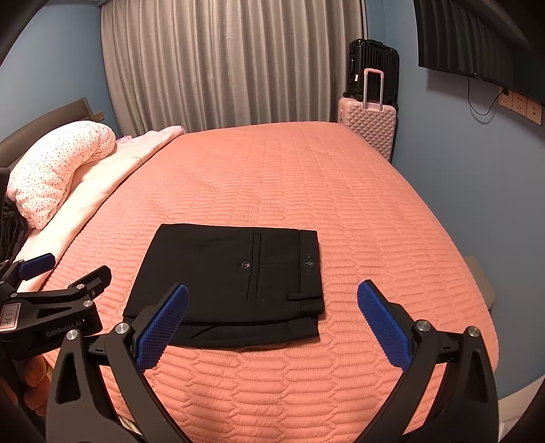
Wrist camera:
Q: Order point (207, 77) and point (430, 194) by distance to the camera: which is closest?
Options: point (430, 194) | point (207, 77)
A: point (430, 194)
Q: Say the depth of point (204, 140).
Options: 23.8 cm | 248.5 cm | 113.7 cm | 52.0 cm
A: 113.7 cm
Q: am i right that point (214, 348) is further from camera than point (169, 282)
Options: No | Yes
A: No
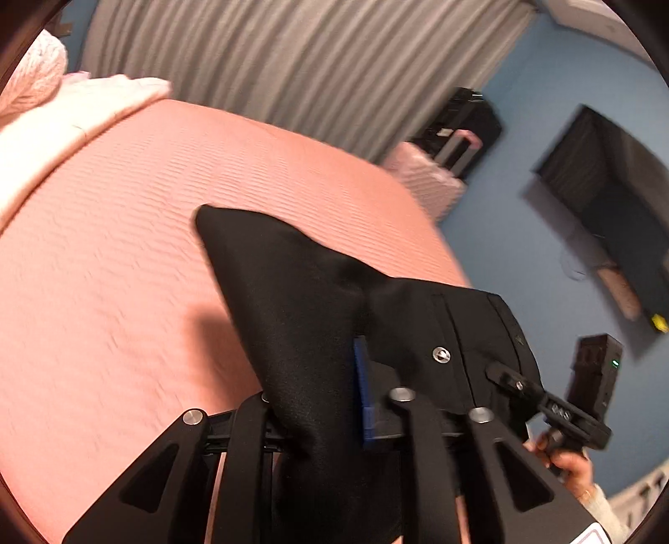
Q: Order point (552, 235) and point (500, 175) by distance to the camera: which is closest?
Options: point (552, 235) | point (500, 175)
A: point (552, 235)
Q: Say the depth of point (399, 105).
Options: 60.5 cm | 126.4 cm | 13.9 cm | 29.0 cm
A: 126.4 cm
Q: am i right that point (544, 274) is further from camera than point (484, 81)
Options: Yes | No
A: No
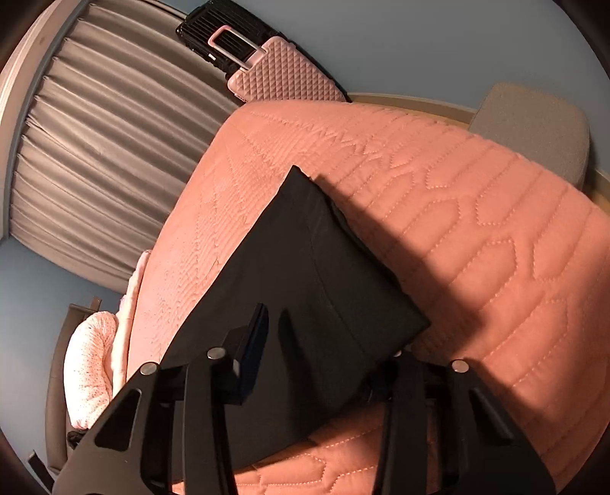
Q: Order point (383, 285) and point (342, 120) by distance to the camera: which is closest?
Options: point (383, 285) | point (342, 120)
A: point (383, 285)
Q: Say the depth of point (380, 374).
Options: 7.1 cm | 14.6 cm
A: 7.1 cm
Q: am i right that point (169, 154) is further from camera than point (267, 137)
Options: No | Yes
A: Yes
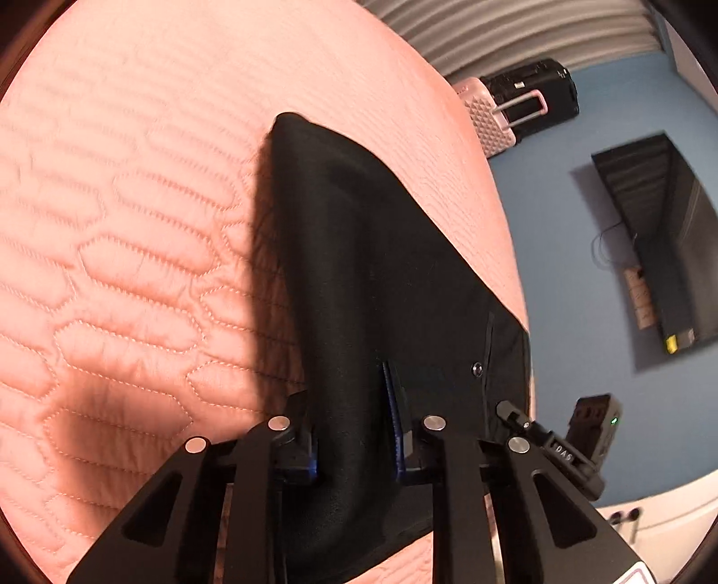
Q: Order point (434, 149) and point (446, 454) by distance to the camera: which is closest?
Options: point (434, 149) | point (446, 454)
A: point (446, 454)
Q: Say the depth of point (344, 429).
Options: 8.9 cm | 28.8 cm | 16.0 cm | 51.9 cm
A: 8.9 cm
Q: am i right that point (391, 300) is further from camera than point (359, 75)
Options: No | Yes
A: No
